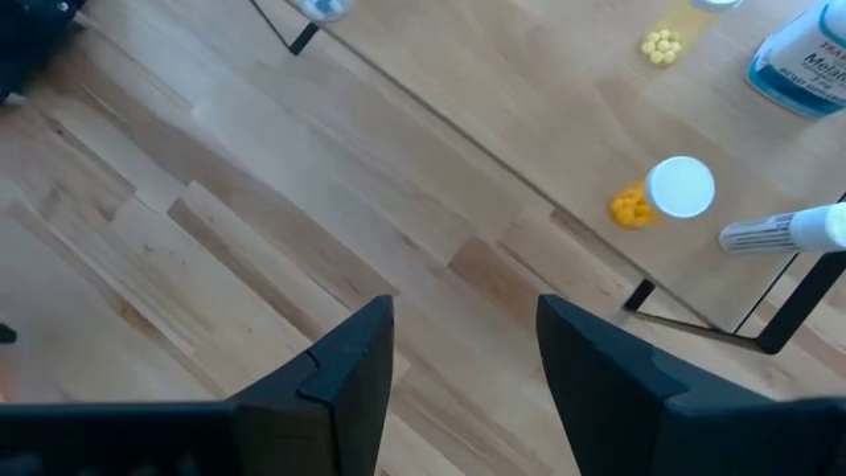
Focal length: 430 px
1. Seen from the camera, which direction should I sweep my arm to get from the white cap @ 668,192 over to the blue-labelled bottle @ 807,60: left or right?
right
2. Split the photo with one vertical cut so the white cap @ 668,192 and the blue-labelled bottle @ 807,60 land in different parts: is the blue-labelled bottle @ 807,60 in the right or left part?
right
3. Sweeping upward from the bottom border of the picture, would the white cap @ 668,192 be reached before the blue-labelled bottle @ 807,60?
yes
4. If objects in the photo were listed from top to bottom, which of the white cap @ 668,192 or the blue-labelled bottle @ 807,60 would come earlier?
the blue-labelled bottle
